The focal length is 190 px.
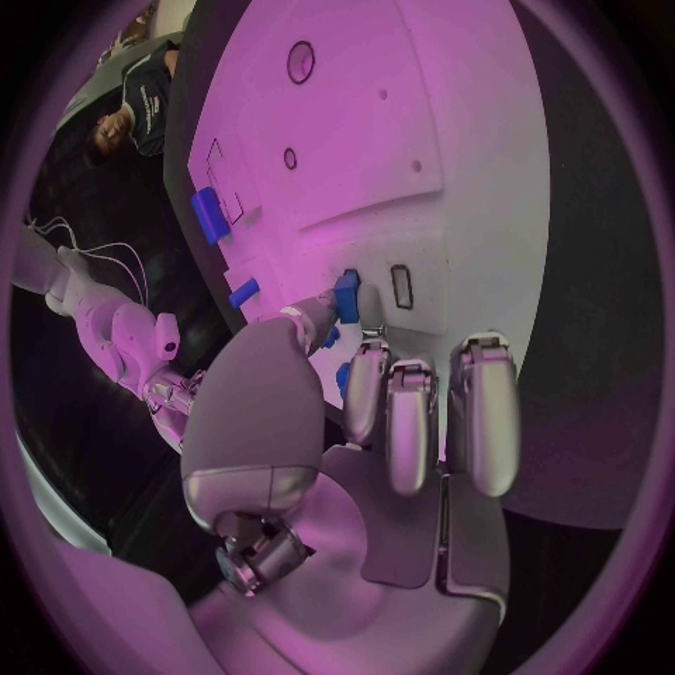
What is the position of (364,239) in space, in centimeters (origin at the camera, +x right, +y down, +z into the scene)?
(1.5, -4.7, 10.9)

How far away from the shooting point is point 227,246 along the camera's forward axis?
0.254 m

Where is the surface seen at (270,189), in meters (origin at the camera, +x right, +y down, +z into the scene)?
(-0.061, -0.103, 0.140)

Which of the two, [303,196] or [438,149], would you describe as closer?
[438,149]

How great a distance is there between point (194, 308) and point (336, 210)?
122.6cm

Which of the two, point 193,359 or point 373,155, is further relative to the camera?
point 193,359

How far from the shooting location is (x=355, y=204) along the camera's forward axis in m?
0.099

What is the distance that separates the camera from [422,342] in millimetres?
130

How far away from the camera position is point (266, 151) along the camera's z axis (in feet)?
0.374

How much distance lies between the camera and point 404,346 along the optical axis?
0.143 metres

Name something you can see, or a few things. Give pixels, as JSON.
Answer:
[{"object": "board", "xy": [422, 128]}]

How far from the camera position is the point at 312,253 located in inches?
5.60

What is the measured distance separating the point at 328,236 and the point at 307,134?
60mm

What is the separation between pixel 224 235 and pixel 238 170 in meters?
0.102

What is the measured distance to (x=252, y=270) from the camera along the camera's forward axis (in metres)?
0.214

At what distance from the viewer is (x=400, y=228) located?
98mm

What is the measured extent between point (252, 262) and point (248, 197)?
71mm

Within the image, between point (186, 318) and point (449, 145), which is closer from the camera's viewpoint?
point (449, 145)
